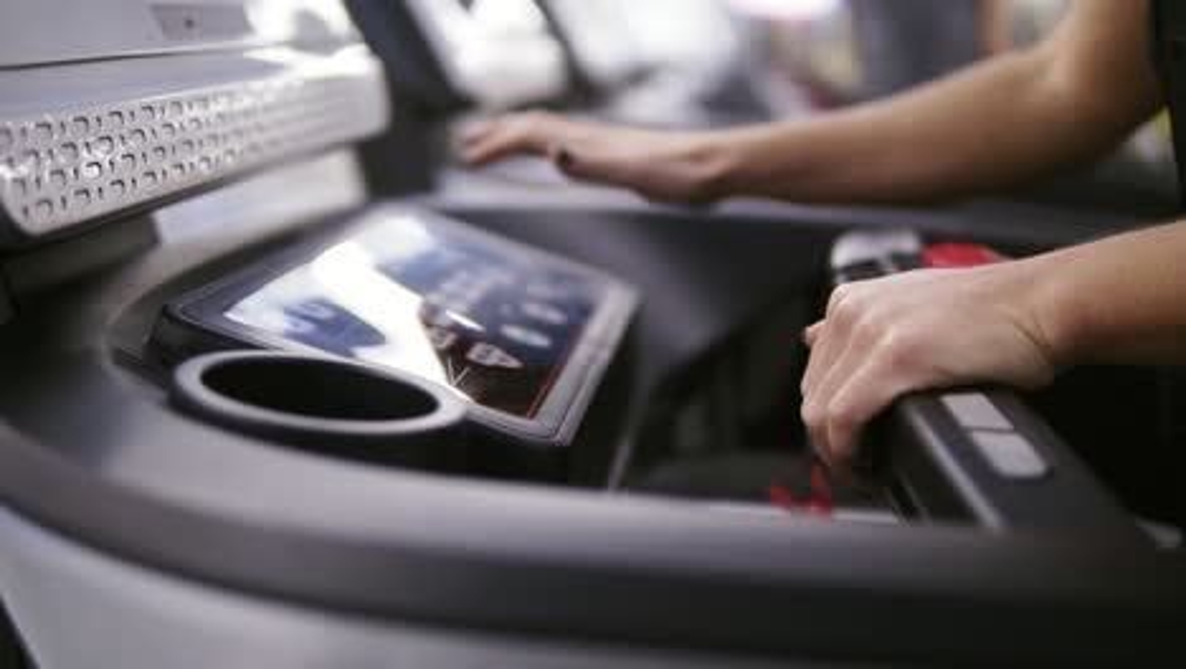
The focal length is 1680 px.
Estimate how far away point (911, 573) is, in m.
0.477
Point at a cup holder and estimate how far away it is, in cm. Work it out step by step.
Position in the image: (325, 406)
Endpoints: (173, 378), (462, 434)
Size in the image = sqrt((462 - 173)**2 + (434 - 378)**2) = 294 px
Physical size ~ 10.0 cm
Depth = focal length * physical size / size in the image = 1680 * 10.0 / 294 = 57.1 cm
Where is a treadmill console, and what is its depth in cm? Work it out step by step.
Position in the image: (427, 318)
Endpoints: (183, 297), (619, 338)
Size in the image = sqrt((619 - 183)**2 + (338 - 297)**2) = 438 px
Physical size ~ 18.7 cm
Depth = focal length * physical size / size in the image = 1680 * 18.7 / 438 = 71.7 cm
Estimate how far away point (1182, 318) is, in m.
0.575
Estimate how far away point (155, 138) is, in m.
0.656
